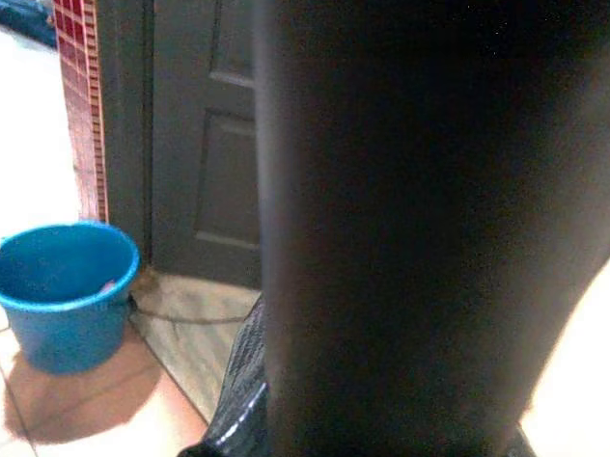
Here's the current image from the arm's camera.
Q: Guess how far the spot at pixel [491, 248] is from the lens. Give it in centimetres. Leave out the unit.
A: 5
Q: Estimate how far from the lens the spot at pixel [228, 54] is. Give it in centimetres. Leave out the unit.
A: 77
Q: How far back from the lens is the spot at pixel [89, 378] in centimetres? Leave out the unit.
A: 84
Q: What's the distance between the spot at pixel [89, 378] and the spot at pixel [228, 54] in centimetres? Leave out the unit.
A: 74
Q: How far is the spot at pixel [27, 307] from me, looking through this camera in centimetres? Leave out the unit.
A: 69
